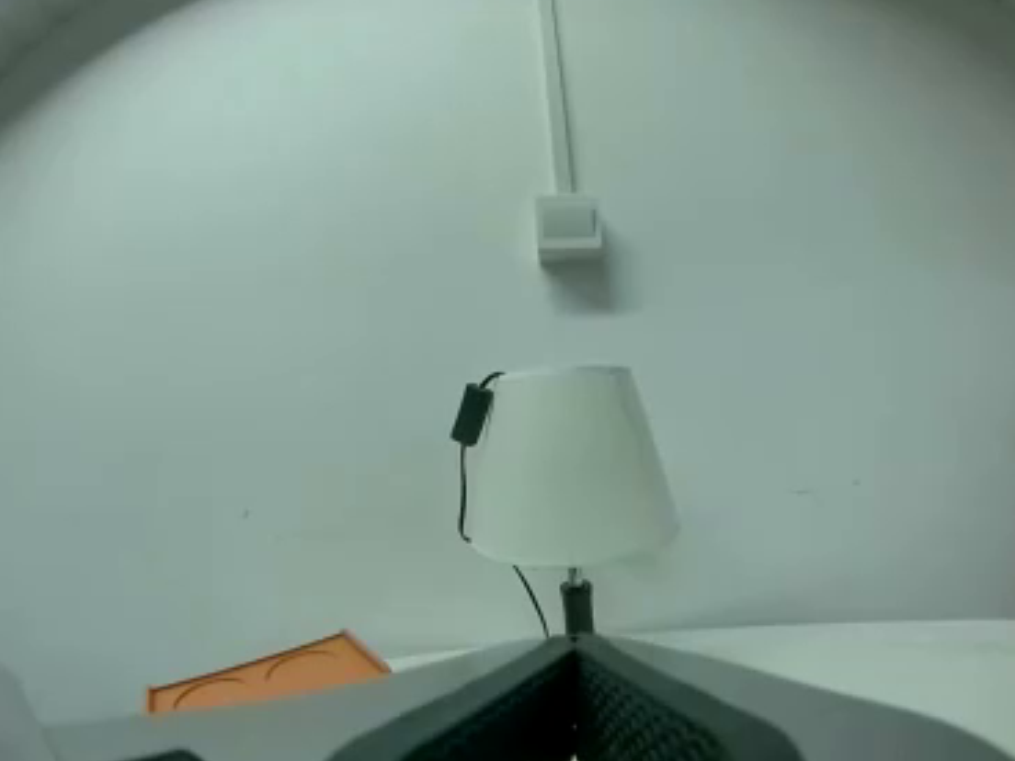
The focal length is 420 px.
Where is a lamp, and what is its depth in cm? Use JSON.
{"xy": [569, 489], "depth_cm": 34.3}
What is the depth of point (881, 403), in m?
0.60
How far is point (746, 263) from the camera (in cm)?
58.5
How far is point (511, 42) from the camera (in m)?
0.56
